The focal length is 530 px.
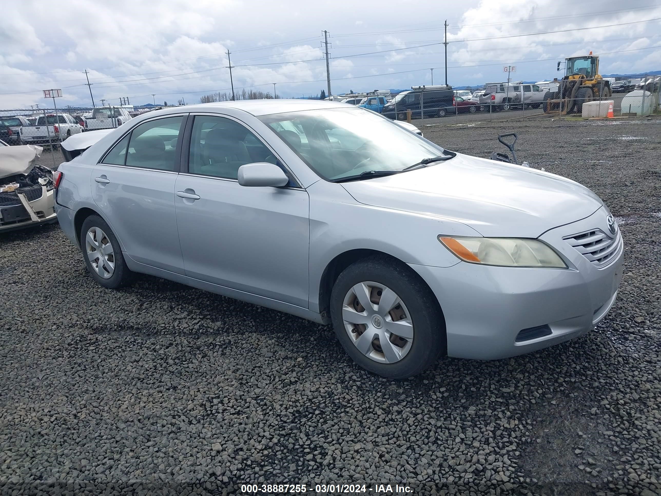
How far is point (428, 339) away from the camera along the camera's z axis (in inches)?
111

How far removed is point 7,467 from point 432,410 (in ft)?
7.05

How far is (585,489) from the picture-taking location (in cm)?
223

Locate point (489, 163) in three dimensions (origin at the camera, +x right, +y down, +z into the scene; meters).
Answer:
(1.20, -0.64, 4.02)

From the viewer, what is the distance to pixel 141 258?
4398 mm

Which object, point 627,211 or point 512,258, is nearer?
point 512,258

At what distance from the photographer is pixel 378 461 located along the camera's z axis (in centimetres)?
249

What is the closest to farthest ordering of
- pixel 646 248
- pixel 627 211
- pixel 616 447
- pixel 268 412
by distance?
pixel 616 447, pixel 268 412, pixel 646 248, pixel 627 211

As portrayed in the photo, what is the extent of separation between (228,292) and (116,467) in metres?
1.51

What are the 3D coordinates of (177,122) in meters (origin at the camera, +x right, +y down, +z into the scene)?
(-1.20, -0.98, 4.18)

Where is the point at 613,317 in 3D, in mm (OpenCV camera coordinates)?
(1986, 485, 3742)

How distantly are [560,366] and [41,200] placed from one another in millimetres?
6867

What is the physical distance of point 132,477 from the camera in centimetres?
249

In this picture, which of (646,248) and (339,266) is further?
(646,248)

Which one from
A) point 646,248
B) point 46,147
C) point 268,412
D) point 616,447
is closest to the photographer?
point 616,447

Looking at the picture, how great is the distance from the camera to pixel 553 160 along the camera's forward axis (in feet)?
36.6

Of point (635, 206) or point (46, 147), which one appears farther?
point (46, 147)

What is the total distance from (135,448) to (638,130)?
60.1 ft

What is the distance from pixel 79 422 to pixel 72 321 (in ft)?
5.15

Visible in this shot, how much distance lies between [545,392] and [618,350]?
28.5 inches

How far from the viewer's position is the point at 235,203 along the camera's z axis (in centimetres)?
357

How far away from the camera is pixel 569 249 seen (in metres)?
2.75

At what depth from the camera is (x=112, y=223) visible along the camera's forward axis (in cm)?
452
